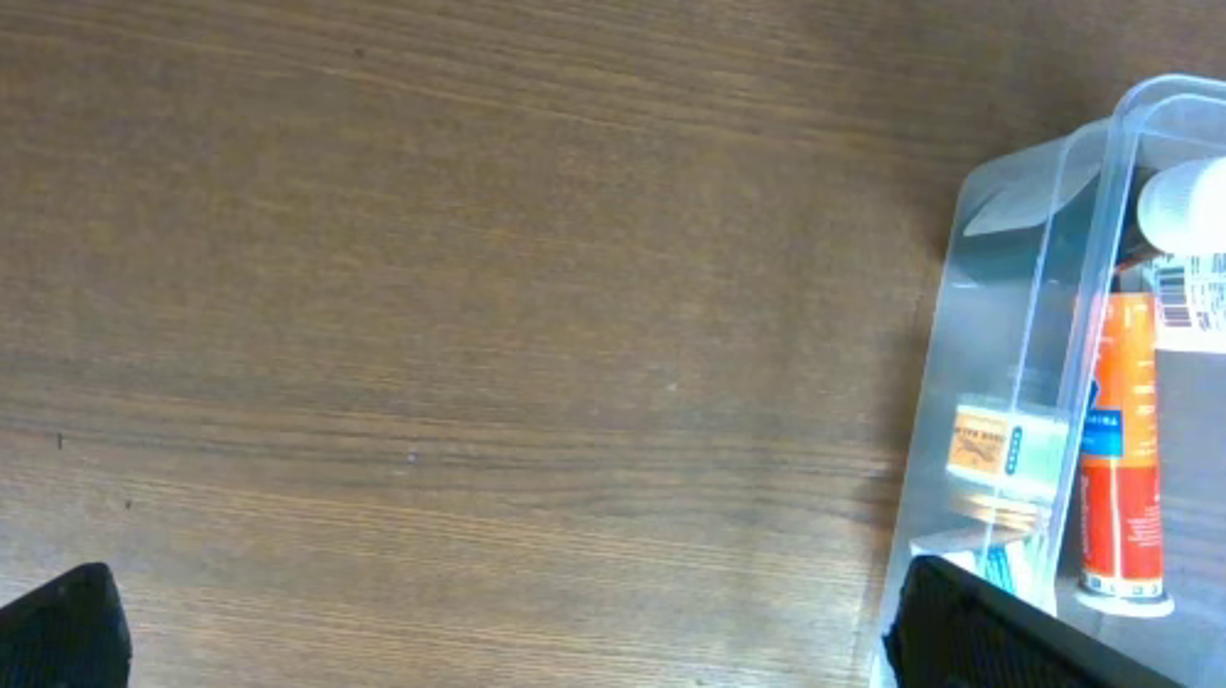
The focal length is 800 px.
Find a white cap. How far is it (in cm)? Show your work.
Position in the image: (1212, 200)
Edges: (1208, 160), (1208, 254)
Size in pixels = 254 - 160 = 94 px
Physical size: about 2.9 cm
Depth = focal length * physical size / size in pixels = 800 * 2.9 / 94 = 24.7 cm
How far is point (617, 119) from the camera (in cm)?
34.8
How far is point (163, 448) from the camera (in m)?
0.33
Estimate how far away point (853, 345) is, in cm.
35.8
